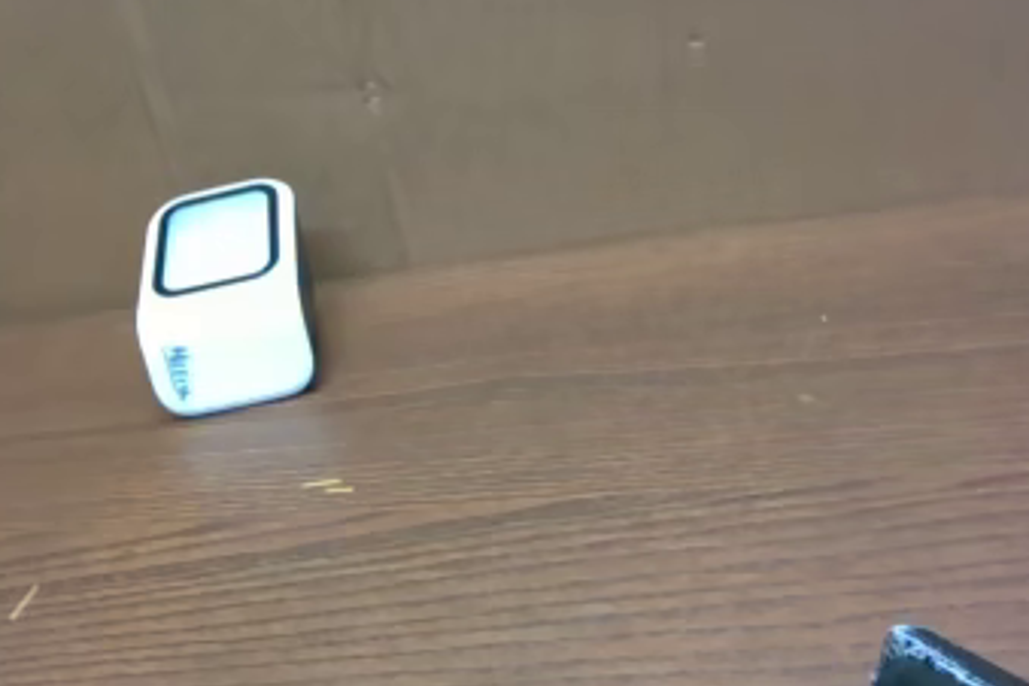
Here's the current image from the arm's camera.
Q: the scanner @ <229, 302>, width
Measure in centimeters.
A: 9.3cm.
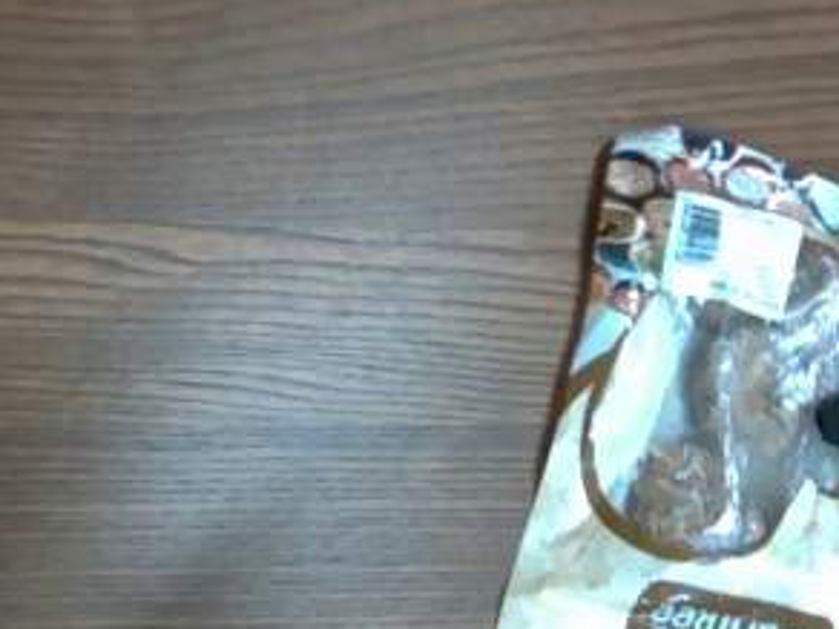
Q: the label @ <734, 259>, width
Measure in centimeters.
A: 5.1cm.
